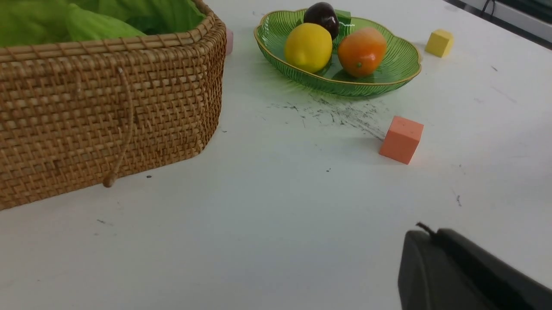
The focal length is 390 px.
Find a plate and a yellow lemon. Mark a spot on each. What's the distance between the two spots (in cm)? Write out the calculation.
Plate: at (399, 69), depth ≈ 56.4 cm
Yellow lemon: at (307, 50), depth ≈ 51.5 cm
Offset in the image plane ≈ 13.7 cm
Depth offset = 56.4 - 51.5 = 4.9 cm
Distance = √(offset in the image plane² + depth offset²) = √(13.7² + 4.9²) = 14.5 cm
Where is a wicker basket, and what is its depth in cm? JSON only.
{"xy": [110, 101], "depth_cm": 30.1}
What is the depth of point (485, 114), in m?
0.547
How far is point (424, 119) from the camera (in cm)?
51.2
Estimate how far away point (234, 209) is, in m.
0.348
